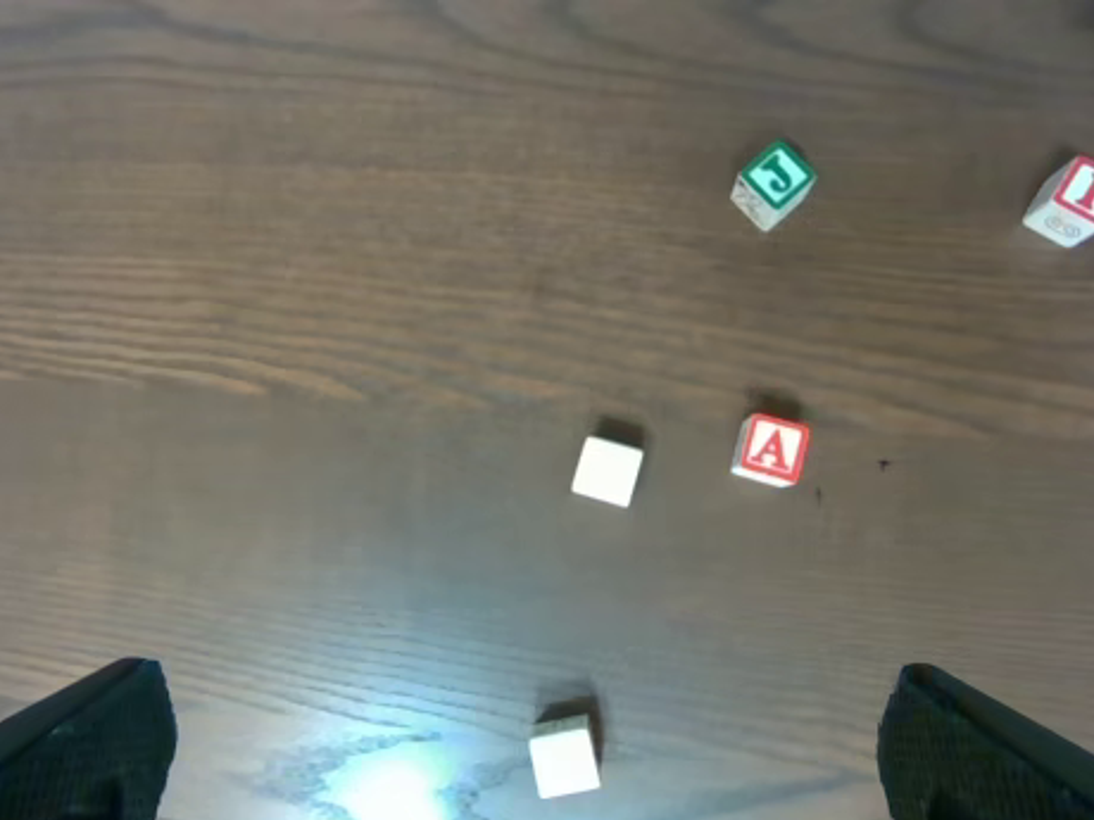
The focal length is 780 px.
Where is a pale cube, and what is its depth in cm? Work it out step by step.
Location: (776, 181)
Endpoints: (752, 164), (795, 208)
Span in pixels = √((795 − 752)² + (208 − 164)²) = 62 px
Real span ≈ 3.3 cm
Depth = focal length × real span ÷ span in pixels = 780 × 3.3 ÷ 62 = 41.5 cm
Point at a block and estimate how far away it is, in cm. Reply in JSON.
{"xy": [1080, 198], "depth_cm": 39.2}
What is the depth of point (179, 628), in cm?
44.4
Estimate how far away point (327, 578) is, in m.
0.439
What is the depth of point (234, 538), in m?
0.448
